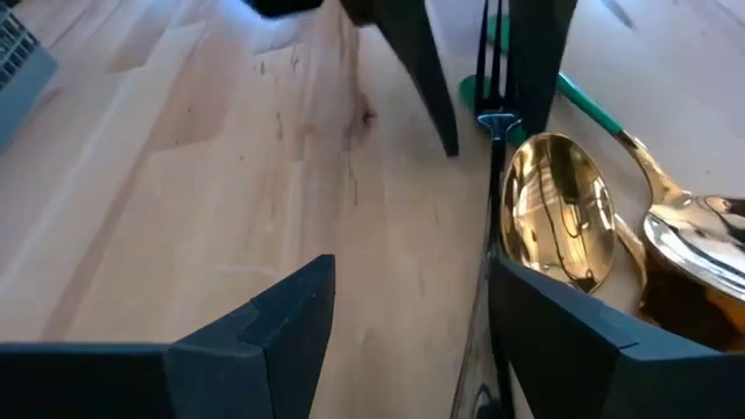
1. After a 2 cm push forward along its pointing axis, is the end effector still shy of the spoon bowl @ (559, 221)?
No
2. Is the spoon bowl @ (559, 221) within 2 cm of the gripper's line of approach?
No
